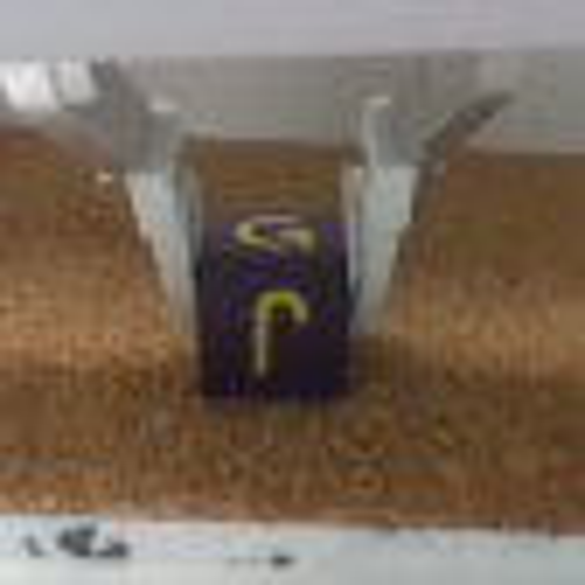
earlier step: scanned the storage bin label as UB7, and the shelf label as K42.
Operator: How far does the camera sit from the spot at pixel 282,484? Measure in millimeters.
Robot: 140
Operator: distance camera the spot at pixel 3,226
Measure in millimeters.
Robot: 252
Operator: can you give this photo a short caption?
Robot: a robot gripper's pale fingers on either side of a dark purple letter block on a cork surface.
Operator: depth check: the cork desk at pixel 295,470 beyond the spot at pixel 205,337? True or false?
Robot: false
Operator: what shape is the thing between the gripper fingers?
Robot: it's shaped like a cube.
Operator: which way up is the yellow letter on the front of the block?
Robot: upside down
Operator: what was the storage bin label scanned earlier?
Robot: the storage bin label was UB7.
